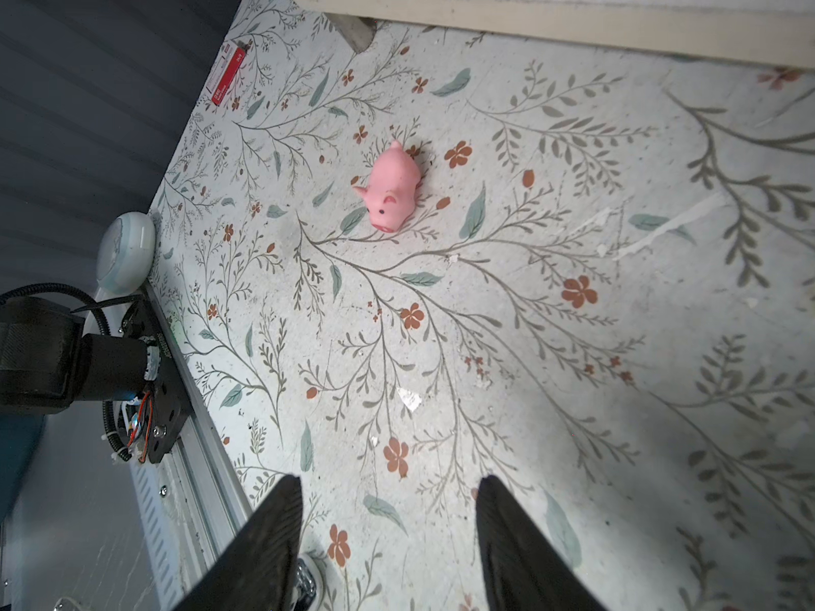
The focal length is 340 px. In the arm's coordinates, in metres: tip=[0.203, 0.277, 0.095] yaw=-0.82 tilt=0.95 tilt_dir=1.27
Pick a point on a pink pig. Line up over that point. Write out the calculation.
Pink pig: pixel (395, 174)
Where the gripper would land: (490, 461)
Gap right in the picture ≈ -0.033 m
Gap up in the picture ≈ 0.147 m
Picture right, in the arm's axes = (cos(yaw), sin(yaw)) = (cos(-0.82), sin(-0.82)) = (0.682, -0.731)
Picture up, in the arm's axes = (-sin(yaw), cos(yaw)) = (0.731, 0.682)
Move = gap right * picture right + gap up * picture up = -0.033 * (0.682, -0.731) + 0.147 * (0.731, 0.682) = (0.085, 0.124) m
New position = tip + move = (0.203, 0.277) + (0.085, 0.124) = (0.288, 0.401) m
Distance to move = sqrt(0.085^2 + 0.124^2) = 0.150 m
Lined up before the move (within 0.02 m)? 0.150 >= 0.02, so no
